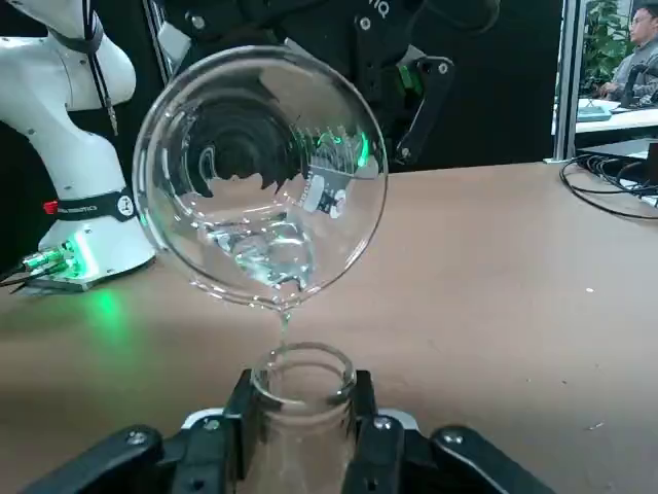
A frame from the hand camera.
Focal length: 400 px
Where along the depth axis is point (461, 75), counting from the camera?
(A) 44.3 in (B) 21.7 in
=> (A)
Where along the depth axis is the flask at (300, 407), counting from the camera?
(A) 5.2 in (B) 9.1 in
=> (A)
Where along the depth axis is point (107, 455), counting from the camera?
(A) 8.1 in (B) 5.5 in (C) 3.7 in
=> (C)
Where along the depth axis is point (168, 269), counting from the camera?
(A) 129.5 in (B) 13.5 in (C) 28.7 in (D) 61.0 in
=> (C)
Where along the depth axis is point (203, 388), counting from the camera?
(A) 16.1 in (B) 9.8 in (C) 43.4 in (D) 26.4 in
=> (A)
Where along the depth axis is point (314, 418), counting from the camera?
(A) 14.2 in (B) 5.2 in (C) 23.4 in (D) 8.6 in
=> (B)
